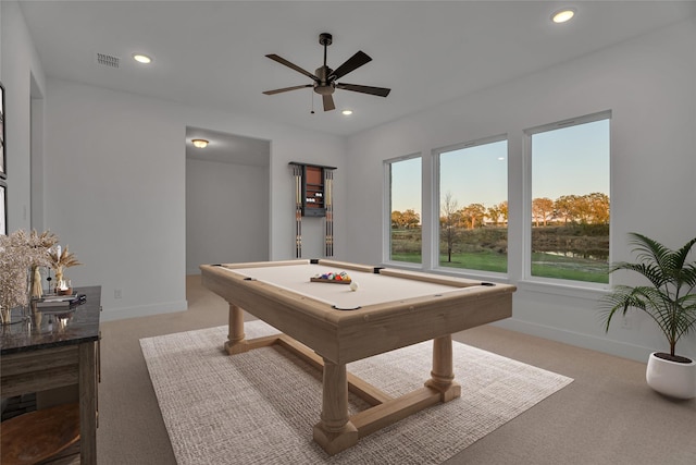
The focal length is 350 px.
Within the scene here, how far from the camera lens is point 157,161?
179 inches

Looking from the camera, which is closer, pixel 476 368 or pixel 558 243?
pixel 476 368

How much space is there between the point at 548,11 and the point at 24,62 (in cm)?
423

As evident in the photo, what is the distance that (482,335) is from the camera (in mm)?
3742

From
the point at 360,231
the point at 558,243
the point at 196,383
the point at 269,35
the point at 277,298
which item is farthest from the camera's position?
the point at 360,231

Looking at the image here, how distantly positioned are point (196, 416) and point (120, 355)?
1493 millimetres

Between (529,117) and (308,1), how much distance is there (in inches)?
104

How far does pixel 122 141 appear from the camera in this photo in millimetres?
4336

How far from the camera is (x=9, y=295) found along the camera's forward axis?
56.4 inches

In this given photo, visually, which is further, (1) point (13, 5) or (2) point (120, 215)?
(2) point (120, 215)

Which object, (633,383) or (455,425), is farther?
(633,383)

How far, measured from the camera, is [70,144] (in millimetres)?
4031

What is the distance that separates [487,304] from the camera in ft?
6.50

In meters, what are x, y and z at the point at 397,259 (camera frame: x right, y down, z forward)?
(0.81, 0.44, 5.66)

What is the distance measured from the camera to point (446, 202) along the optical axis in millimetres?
4906

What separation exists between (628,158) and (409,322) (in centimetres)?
289

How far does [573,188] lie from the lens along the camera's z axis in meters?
3.64

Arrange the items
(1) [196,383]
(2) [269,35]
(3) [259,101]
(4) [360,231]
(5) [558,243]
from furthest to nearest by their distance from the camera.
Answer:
1. (4) [360,231]
2. (3) [259,101]
3. (5) [558,243]
4. (2) [269,35]
5. (1) [196,383]

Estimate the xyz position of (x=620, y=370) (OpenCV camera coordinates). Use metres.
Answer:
(2.20, 1.12, 2.80)

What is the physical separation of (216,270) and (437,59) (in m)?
2.90

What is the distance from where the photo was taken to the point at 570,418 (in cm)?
208

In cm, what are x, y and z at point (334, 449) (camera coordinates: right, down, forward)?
(-7, 109, 175)

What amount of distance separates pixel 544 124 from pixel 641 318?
207 centimetres
